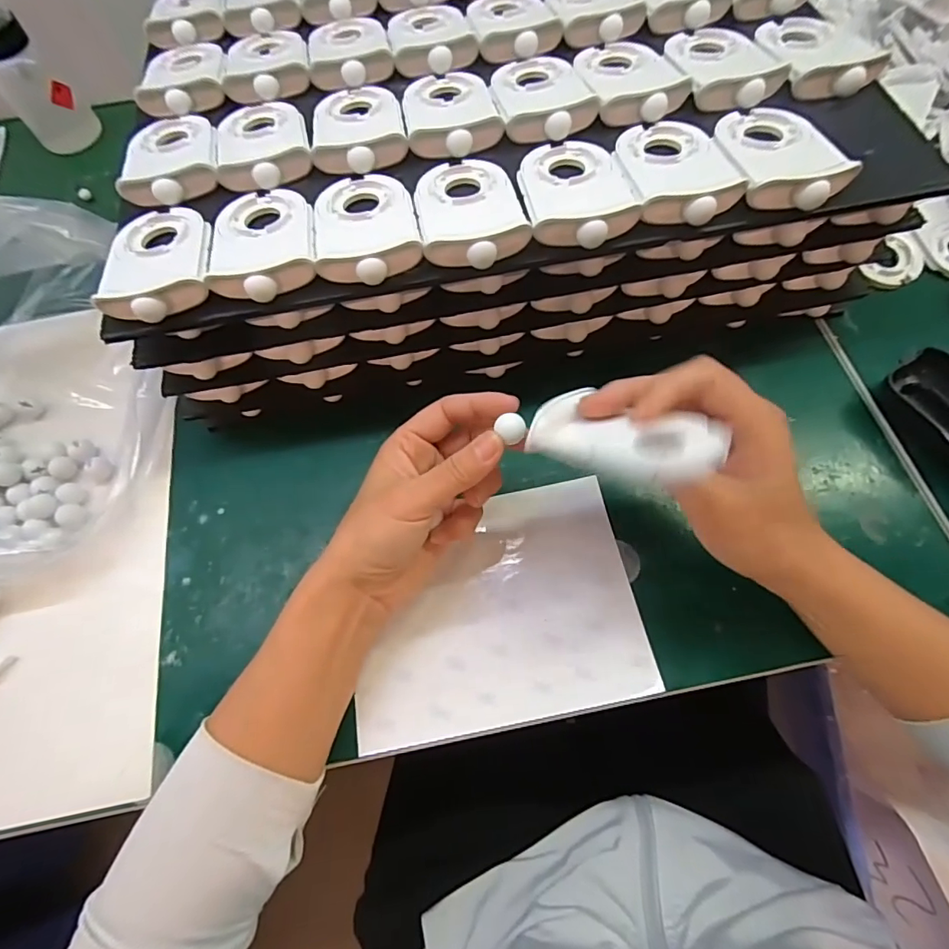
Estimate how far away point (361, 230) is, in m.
0.28
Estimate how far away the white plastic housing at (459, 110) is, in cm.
32.1
